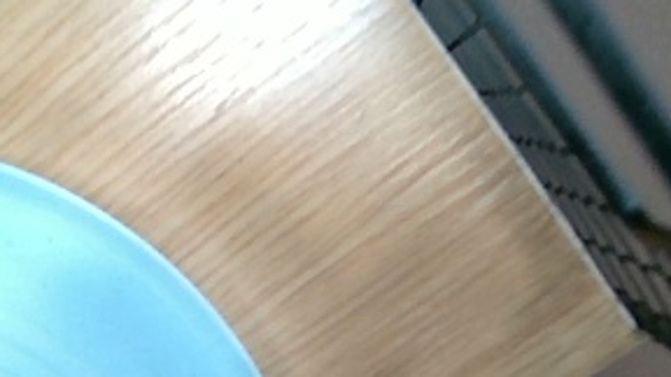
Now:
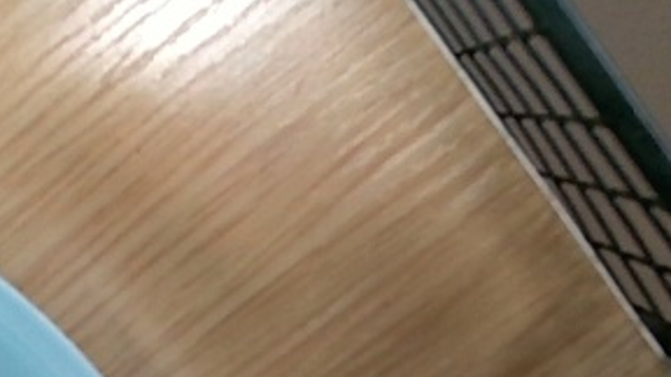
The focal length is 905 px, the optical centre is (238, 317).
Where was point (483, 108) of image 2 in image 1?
[499, 135]
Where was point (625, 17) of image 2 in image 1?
[651, 48]
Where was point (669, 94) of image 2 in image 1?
out of view
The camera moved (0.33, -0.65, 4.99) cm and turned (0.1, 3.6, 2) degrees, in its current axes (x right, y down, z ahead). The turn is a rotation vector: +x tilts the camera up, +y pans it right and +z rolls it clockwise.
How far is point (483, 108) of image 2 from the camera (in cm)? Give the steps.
Same point in image 1: (499, 135)
Lens distortion: small
Without the rotation = (499, 135) rotated by (-0.1, -3.6, -2) degrees = (432, 132)
Shift in x = 432 - 483 = -51 px
Pixels from centre = 432 - 238 = 194 px
Depth = (focal length · move right - pixels from centre · move ahead) / shift = (905 · 0.33 - 194 · 4.99) / (-51) = (298.65 - 968.06) / (-51) = -669.41 / (-51) = 13.1 cm
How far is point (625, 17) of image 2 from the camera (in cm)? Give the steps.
Same point in image 1: (651, 48)
Lens distortion: small
Without the rotation = (651, 48) rotated by (-0.1, -3.6, -2) degrees = (575, 44)
Shift in x = 575 - 625 = -50 px
Pixels from centre = 575 - 238 = 337 px
Depth = (focal length · move right - pixels from centre · move ahead) / shift = (905 · 0.33 - 337 · 4.99) / (-50) = (298.65 - 1681.63) / (-50) = -1382.98 / (-50) = 27.7 cm
